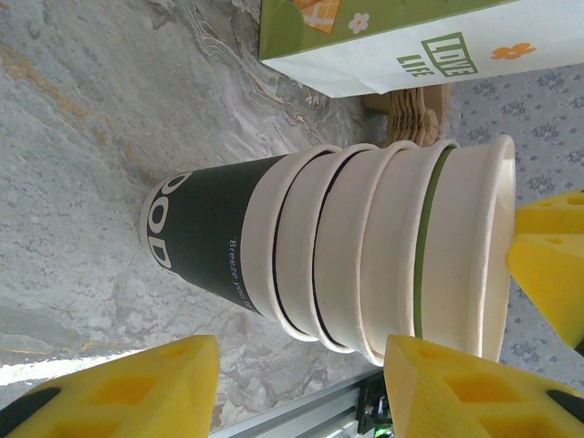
Comparing the spot at pixel (245, 253) and the spot at pixel (131, 72), the smaller distance from the camera belongs to the spot at pixel (245, 253).
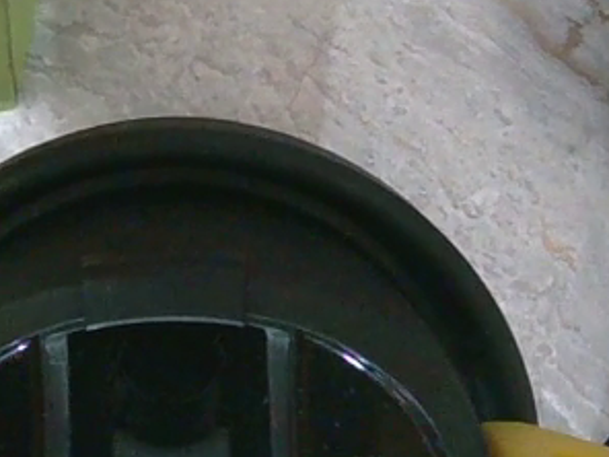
Comparing the spot at pixel (377, 229) and the spot at pixel (433, 97), the smaller distance from the camera belongs to the spot at pixel (377, 229).
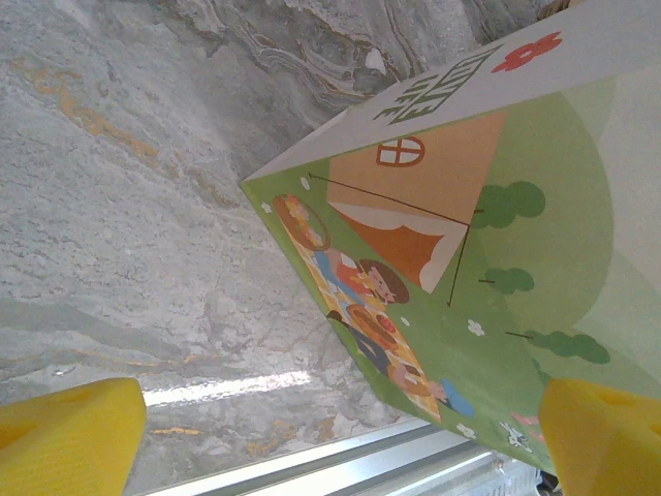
Comparing the spot at pixel (581, 415) and the spot at pixel (298, 331), the smaller distance from the camera belongs to the spot at pixel (581, 415).
